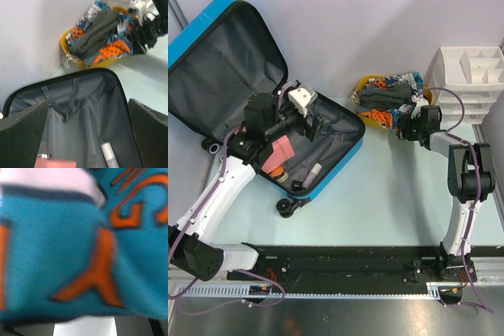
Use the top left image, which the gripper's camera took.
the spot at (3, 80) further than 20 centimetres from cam Yes
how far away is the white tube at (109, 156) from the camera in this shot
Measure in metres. Around 0.392 metres
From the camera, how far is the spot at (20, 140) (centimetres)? Around 9.2 centimetres
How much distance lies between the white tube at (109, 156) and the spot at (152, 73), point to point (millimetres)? Around 338 millimetres
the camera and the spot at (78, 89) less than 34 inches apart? Yes
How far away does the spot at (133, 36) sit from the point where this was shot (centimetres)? Around 44.6 centimetres
